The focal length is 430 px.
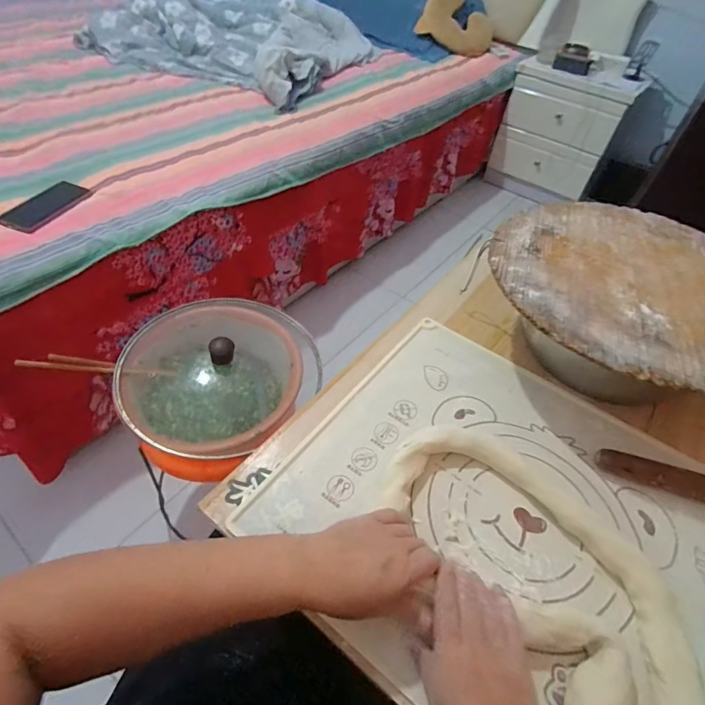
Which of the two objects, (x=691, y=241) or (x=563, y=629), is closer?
(x=563, y=629)

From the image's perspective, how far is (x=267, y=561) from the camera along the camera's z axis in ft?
1.059

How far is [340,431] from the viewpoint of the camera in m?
0.515

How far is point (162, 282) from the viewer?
0.925 metres

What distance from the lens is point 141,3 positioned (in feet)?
4.663

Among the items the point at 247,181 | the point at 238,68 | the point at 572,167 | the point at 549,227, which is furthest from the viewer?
the point at 572,167

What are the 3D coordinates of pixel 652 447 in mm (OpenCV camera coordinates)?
(369, 116, 542)

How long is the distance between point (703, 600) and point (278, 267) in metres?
1.055

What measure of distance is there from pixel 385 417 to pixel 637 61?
1981 millimetres

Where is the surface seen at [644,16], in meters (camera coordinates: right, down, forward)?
(1.138, -1.314, 1.700)

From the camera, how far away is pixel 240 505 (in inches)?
17.72

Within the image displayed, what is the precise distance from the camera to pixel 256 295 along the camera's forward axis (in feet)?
3.845

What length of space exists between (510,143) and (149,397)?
1.868 metres

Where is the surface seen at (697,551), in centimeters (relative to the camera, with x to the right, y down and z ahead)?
(35.5, 20.5, 45.6)

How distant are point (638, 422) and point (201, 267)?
34.72 inches

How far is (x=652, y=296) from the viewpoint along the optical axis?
0.525 m

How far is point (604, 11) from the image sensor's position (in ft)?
5.801

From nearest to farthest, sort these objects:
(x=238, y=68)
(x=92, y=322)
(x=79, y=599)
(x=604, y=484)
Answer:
(x=79, y=599) < (x=604, y=484) < (x=92, y=322) < (x=238, y=68)

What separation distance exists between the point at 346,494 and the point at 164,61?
58.86 inches

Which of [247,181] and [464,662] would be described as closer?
[464,662]

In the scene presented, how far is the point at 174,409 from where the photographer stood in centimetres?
69.9

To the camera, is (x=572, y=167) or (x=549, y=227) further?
(x=572, y=167)

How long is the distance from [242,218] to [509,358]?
27.47 inches
